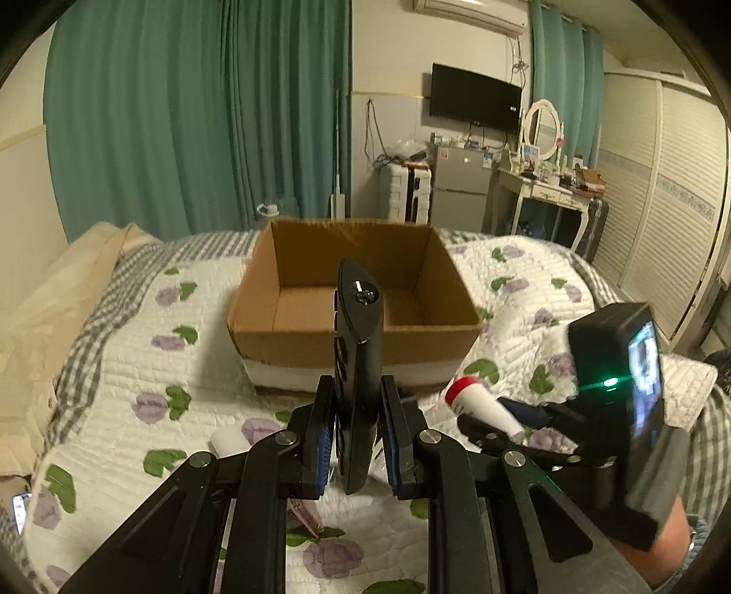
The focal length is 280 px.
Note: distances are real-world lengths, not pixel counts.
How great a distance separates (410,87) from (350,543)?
7.494 ft

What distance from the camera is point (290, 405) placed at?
0.921 feet

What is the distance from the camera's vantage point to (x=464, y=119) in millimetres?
1573

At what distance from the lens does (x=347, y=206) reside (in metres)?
2.106

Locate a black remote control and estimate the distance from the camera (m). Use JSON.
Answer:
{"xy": [356, 346], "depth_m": 0.084}

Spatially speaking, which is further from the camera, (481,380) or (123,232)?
(123,232)

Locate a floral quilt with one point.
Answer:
(113, 364)

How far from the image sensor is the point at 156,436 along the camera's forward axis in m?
0.204

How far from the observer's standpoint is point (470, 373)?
305 millimetres

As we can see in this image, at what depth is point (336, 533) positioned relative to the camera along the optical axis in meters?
0.183

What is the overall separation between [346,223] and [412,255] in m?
0.103

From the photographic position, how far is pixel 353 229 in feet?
1.154

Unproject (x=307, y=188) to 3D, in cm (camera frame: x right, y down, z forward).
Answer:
(-37.0, -96.4, 201.4)

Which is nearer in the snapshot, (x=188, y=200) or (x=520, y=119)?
(x=188, y=200)

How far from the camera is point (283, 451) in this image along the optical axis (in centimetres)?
6.9

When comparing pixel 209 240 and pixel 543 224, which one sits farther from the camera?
pixel 543 224

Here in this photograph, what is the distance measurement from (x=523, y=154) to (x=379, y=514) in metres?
2.330

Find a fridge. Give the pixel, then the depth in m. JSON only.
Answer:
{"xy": [462, 182], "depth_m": 1.582}

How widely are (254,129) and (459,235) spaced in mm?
1942

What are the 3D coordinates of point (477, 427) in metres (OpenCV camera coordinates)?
(0.094, 0.088, 0.189)
